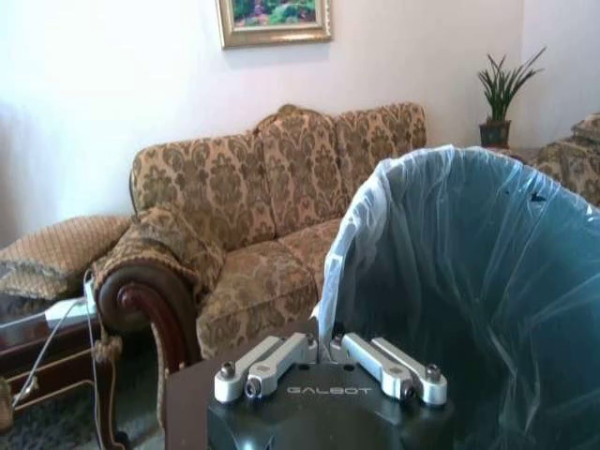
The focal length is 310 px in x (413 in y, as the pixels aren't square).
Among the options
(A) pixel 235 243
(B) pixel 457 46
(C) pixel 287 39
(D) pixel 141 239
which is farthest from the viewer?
(B) pixel 457 46

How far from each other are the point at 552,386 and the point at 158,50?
218.5cm

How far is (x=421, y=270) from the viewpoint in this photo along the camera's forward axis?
27.6 centimetres

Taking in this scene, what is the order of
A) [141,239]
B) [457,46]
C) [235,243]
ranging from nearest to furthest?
[141,239] < [235,243] < [457,46]

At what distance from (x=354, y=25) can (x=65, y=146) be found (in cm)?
207.1

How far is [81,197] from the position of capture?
1832mm

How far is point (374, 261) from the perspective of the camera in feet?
0.836

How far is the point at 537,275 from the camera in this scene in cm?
26.0

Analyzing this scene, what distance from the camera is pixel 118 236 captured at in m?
1.577

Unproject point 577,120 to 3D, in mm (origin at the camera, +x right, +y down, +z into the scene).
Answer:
(2484, -719, 2718)

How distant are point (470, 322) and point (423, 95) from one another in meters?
2.751

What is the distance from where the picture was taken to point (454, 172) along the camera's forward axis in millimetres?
260

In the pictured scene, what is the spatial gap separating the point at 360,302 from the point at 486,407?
0.161 meters

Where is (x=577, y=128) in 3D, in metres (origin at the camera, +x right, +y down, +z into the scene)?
(1.571, -0.418, 1.719)

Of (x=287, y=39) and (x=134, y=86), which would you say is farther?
(x=287, y=39)

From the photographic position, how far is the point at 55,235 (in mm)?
1471

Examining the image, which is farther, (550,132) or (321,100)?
(550,132)

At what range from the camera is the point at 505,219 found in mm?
263

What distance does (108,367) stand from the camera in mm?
1197

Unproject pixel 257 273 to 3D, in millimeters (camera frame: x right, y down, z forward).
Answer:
(-217, 165, 1448)

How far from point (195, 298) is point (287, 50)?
1.529 meters

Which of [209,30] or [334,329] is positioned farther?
[209,30]

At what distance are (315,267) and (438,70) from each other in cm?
210.0
